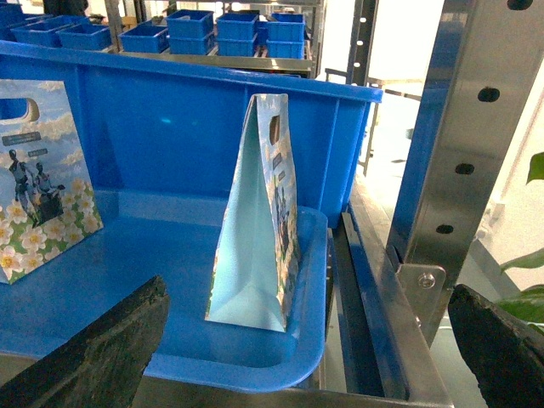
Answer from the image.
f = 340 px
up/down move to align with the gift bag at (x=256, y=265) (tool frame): 99mm down
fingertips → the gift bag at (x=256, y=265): 167mm
